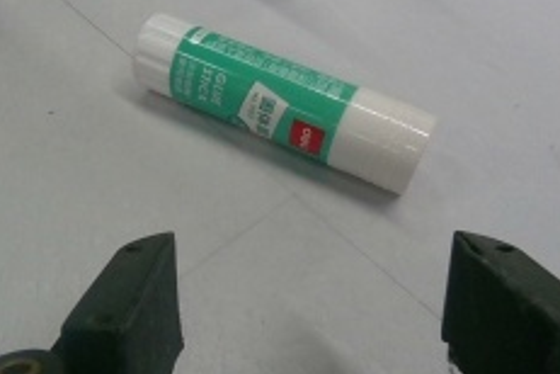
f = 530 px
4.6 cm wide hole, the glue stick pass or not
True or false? true
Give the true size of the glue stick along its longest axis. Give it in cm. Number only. 9.4
